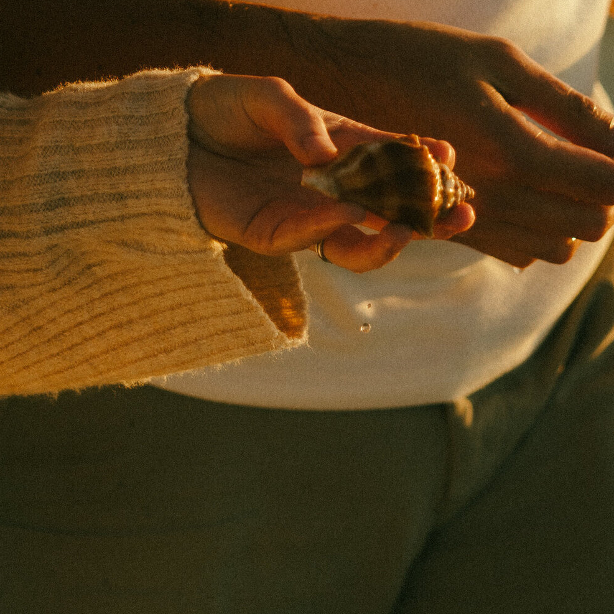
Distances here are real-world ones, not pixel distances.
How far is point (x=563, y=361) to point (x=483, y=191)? Looks like 26.6 cm.
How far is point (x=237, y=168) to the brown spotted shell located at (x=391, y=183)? Looks like 8.6 cm.
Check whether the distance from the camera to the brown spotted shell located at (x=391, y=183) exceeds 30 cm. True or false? True
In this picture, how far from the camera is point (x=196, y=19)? 88.3 cm from the camera.
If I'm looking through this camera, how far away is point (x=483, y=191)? Close to 82.5 cm.
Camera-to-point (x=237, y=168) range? Roughly 76.1 cm from the viewpoint.
